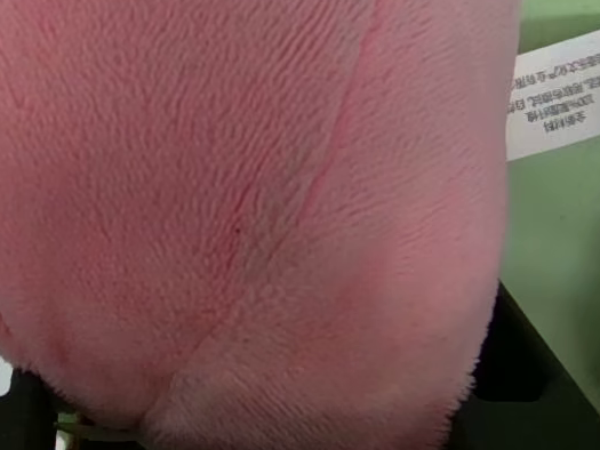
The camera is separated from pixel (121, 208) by 6.9 centimetres.
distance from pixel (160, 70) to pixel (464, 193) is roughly 3.2 centimetres
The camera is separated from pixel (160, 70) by 6.6 centimetres.
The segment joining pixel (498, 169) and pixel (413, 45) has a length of 1.9 centimetres.
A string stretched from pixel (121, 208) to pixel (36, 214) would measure 0.9 centimetres.
